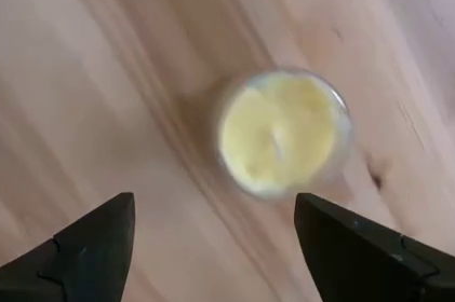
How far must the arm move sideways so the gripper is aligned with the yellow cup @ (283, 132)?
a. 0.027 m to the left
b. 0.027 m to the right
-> b
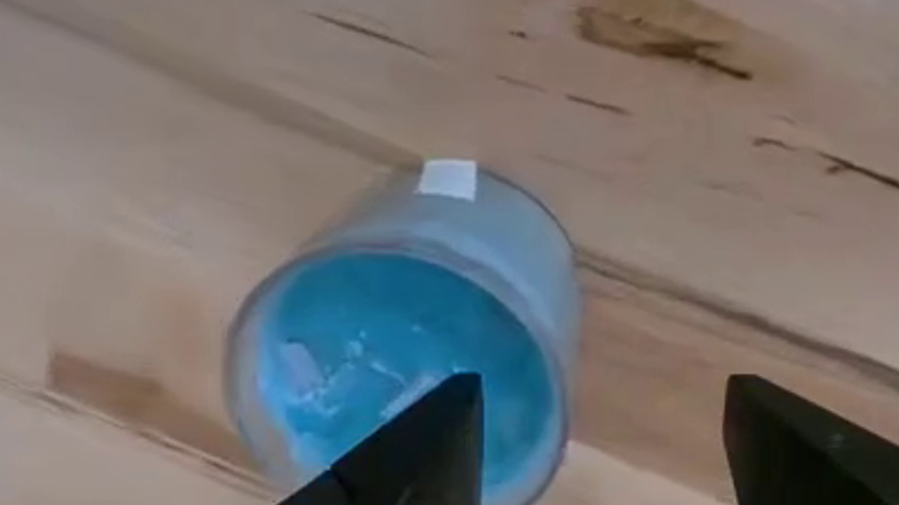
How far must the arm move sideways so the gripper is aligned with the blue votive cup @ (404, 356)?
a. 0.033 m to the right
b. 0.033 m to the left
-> b
